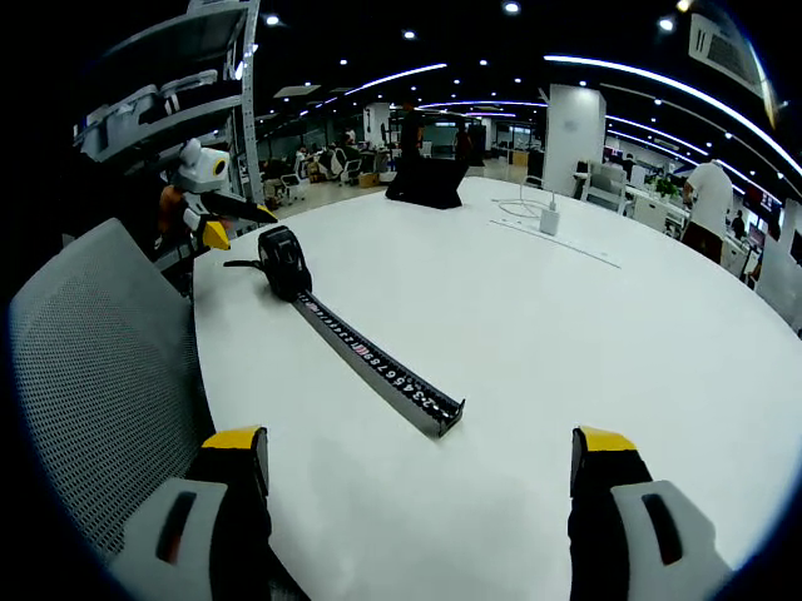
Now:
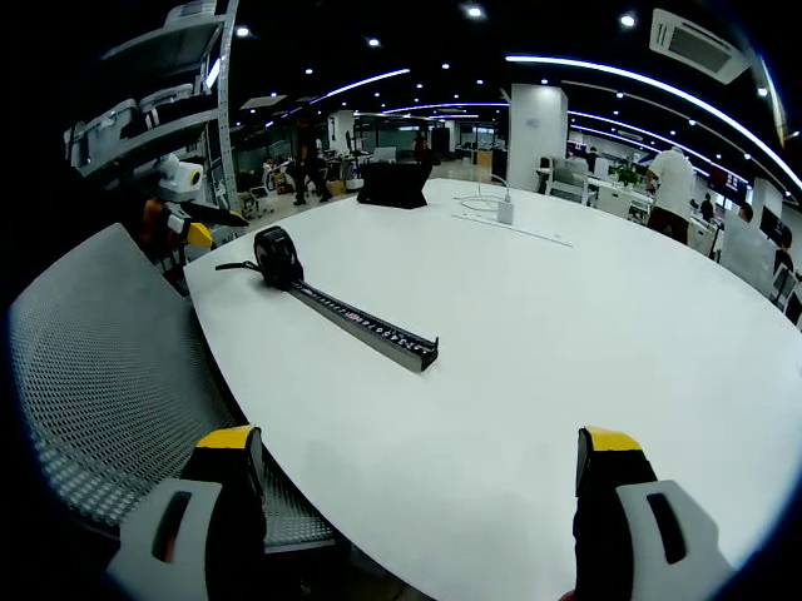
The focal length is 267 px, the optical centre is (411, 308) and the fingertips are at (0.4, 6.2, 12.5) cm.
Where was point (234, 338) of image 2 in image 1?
[227, 351]
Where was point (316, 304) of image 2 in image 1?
[320, 325]
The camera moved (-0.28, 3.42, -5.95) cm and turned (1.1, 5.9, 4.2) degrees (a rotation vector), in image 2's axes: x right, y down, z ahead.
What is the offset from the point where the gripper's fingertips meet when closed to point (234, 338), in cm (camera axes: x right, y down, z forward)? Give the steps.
Match in image 1: (227, 351)
Lens distortion: too large to triangulate
Depth ≈ 27.1 cm
Right of the camera ≈ -21.4 cm
Down from the camera ≈ 3.7 cm
From the fingertips = (right, down, depth) − fingertips = (-21.4, 3.7, 27.1) − (0.4, 6.2, 12.5) = (-21.8, -2.5, 14.6) cm
Between the fingers? no
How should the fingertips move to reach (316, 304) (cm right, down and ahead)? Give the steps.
Match in image 1: (320, 325)
Lens distortion: small
With the camera's turn undone = (320, 325) rotated by (-1.1, -5.9, -4.2) degrees = (290, 339)
Shift in y = 339 − 304 = 35 px
Pixels from centre = 339 − 308 = 31 px
Depth = (focal length × move down − pixels from centre × move ahead) ÷ shift = (267 × 3.42 − 31 × (-5.95)) ÷ 35 = (913.14 − (-184.45)) ÷ 35 = 1097.59 ÷ 35 = 31.4 cm
Right of the camera ≈ -11.7 cm
Down from the camera ≈ -0.5 cm
From the fingertips = (right, down, depth) − fingertips = (-11.7, -0.5, 31.4) − (0.4, 6.2, 12.5) = (-12.1, -6.7, 18.9) cm
Between the fingers? no
